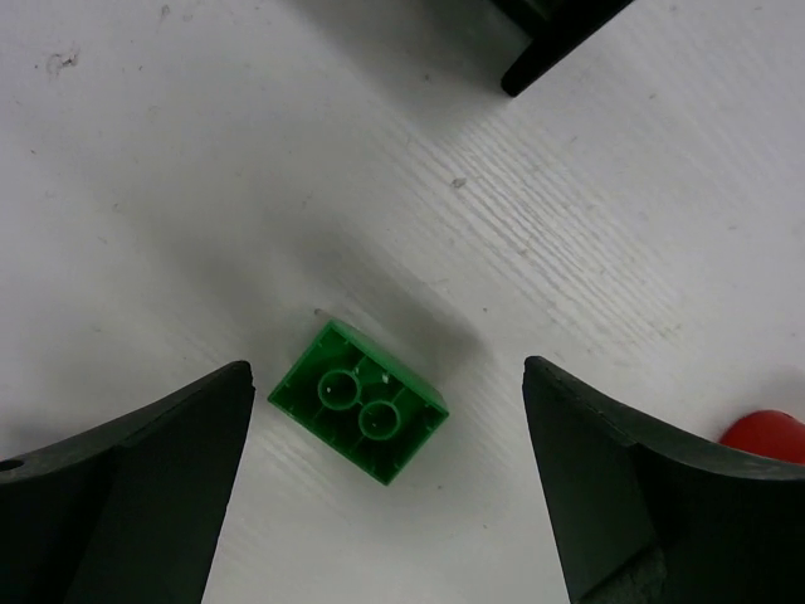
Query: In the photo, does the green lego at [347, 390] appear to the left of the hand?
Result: Yes.
